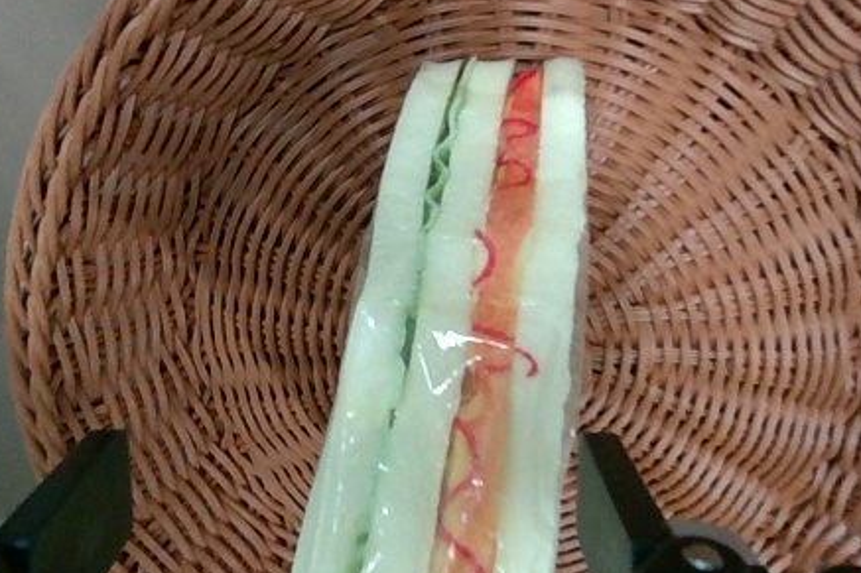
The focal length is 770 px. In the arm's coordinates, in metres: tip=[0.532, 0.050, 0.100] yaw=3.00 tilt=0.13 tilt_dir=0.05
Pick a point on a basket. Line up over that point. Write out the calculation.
Basket: at (816, 312)
Going straight down, the gripper lands at: (360, 443)
Offset right in the image ~ 0.125 m
Offset up in the image ~ 0.004 m
Image right, in the arm's axes = (cos(yaw), sin(yaw)) = (cos(3.00), sin(3.00)) = (-0.990, 0.141)
Image up, in the arm's axes = (-sin(yaw), cos(yaw)) = (-0.141, -0.990)
Move = offset right * image right + offset up * image up = 0.125 * (-0.990, 0.141) + 0.004 * (-0.141, -0.990) = (-0.124, 0.014) m
Goal = tip + move = (0.532, 0.050) + (-0.124, 0.014) = (0.408, 0.064) m
Length of the move = sqrt((-0.124)**2 + 0.014**2) = 0.125 m
Lined up already (within 0.02 m)? 0.125 >= 0.02, so no
